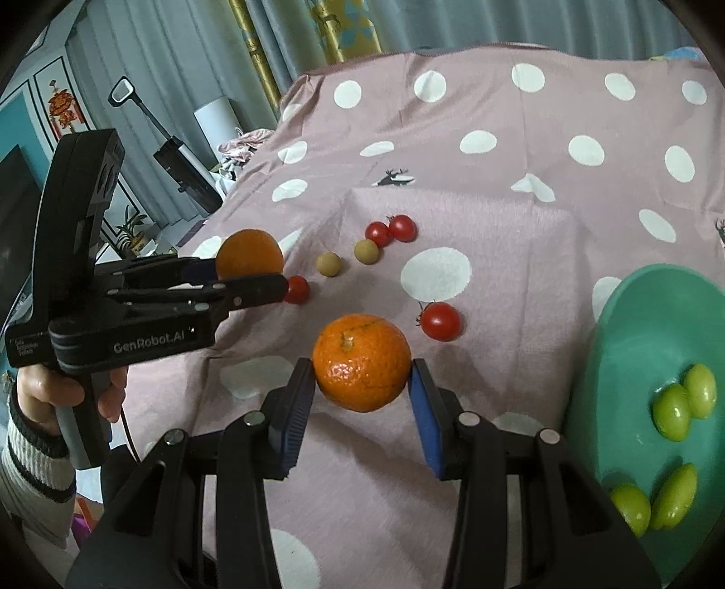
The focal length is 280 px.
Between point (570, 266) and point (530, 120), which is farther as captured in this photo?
point (530, 120)

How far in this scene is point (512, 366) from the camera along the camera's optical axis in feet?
0.54

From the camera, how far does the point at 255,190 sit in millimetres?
512

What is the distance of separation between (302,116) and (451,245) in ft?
1.70

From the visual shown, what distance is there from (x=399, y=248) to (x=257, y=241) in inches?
6.71

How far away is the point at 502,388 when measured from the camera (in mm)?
157

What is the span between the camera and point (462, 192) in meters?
0.28

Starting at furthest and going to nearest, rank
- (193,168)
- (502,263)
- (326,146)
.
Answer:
(193,168) → (326,146) → (502,263)

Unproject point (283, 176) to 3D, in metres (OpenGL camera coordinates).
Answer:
(-0.166, 0.245, -0.517)

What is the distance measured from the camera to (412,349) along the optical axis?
0.21 meters

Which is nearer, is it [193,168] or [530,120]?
[530,120]

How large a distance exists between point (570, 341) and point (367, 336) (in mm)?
138

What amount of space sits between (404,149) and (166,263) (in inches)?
17.85

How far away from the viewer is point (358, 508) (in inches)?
4.91

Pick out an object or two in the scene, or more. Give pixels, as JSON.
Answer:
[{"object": "green bowl", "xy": [635, 326]}]

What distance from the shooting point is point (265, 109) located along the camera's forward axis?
99.9cm

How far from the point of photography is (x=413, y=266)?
0.27 m

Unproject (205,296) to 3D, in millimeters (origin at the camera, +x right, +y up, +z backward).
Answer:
(-76, -1, -118)
